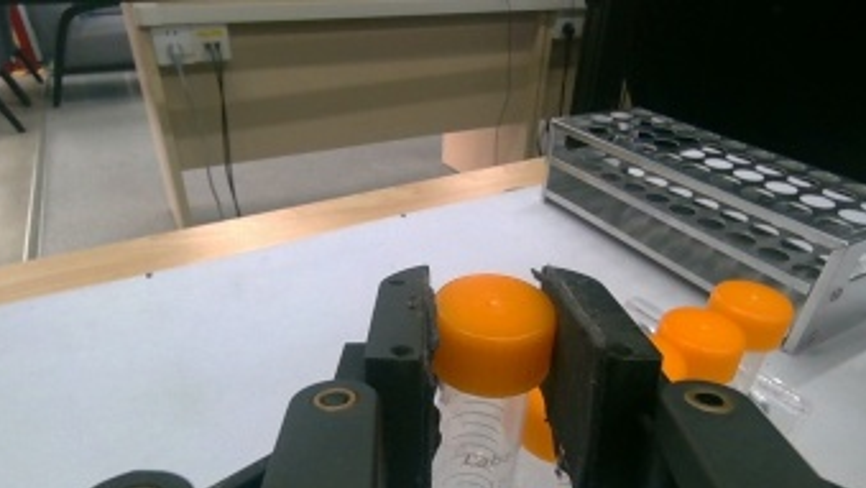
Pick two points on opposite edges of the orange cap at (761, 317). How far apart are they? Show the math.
Actual size ≈ 2.0 cm
Edges: (730, 281), (780, 339)
Size in the image = sqrt((780 - 730)^2 + (339 - 281)^2) = 77 px
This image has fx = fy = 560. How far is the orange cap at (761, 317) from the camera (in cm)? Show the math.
Distance = focal length * actual size / size in the image = 560 * 2.0 / 77 = 14.5 cm
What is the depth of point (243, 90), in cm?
145.0
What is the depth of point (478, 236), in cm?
44.1
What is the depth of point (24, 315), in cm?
33.8
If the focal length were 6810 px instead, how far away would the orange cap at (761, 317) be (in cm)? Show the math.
Distance = focal length * actual size / size in the image = 6810 * 2.0 / 77 = 176.9 cm
